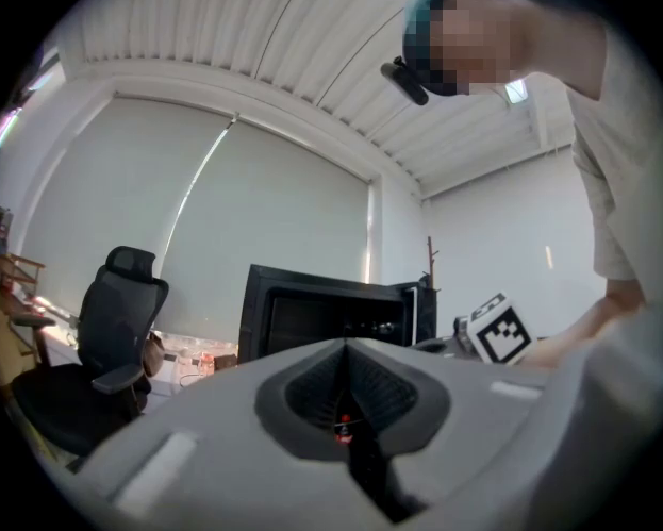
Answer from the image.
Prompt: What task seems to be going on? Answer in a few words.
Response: Demonstrating manipulation with hand-held grippers

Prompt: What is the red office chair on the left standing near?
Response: The office chair on the left is black, not red, and it stands near the large covered windows.

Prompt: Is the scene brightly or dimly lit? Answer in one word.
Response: Brightly

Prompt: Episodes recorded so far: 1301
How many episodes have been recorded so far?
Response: So far, 1301 episodes have been recorded.

Prompt: Can you tell me which is farther away, the spot at (324, 311) or pixel (414, 154)?
Response: Pixel (414, 154).

